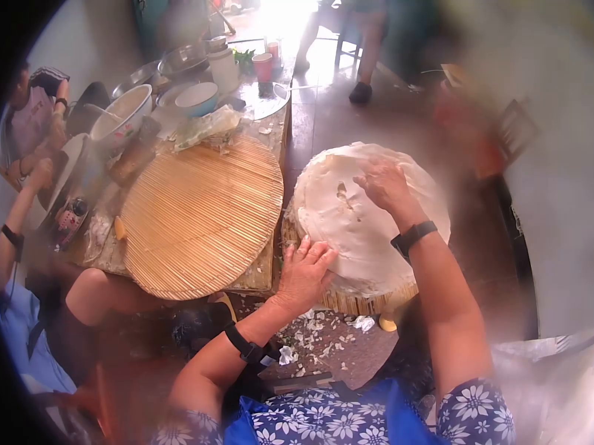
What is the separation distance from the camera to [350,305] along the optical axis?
54.2cm

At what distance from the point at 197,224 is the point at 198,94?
40.2cm

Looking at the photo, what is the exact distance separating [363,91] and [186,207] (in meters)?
1.372

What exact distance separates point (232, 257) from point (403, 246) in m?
0.304

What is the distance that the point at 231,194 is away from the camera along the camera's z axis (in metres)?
0.466

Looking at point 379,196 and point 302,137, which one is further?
point 302,137

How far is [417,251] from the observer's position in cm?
31.1

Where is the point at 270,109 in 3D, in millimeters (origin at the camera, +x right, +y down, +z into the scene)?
(-87, -322, 595)

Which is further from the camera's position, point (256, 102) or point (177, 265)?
point (256, 102)

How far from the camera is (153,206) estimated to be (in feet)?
1.503

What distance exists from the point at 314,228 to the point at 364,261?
0.404 ft

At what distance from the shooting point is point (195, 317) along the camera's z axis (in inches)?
14.38

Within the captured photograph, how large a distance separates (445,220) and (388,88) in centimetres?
141.8

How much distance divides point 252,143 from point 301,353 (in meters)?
0.706

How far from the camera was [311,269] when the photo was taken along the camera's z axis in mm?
393

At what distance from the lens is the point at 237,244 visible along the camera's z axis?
0.413 meters

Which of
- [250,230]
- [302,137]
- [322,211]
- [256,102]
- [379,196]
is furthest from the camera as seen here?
[302,137]

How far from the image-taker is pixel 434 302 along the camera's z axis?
0.258 m

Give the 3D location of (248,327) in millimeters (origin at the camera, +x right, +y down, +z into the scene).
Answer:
(-84, 172, 341)

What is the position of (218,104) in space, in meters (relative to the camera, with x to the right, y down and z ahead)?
(-0.254, -0.358, 0.606)

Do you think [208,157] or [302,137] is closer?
[208,157]

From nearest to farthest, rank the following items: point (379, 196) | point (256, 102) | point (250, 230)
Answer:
point (379, 196) → point (250, 230) → point (256, 102)

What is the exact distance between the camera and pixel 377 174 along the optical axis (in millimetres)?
398
